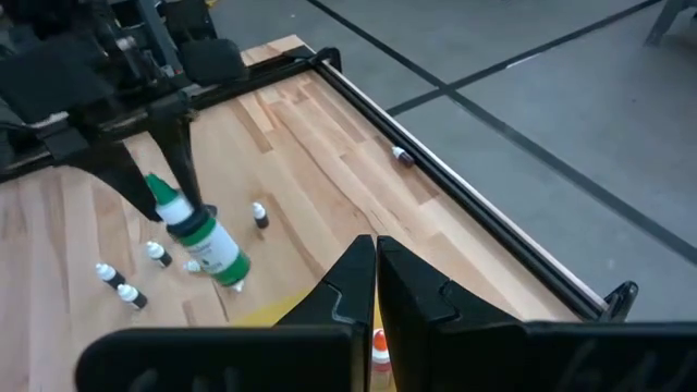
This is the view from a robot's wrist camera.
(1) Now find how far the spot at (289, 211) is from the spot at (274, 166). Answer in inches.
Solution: Approximately 4.2 in.
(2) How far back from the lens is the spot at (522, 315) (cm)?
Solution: Depth: 41.9 cm.
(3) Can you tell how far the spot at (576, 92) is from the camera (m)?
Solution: 2.091 m.
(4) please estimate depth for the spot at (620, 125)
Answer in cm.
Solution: About 188.4 cm from the camera.
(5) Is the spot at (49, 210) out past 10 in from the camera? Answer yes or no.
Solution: yes
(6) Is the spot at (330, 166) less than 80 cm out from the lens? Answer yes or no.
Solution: yes
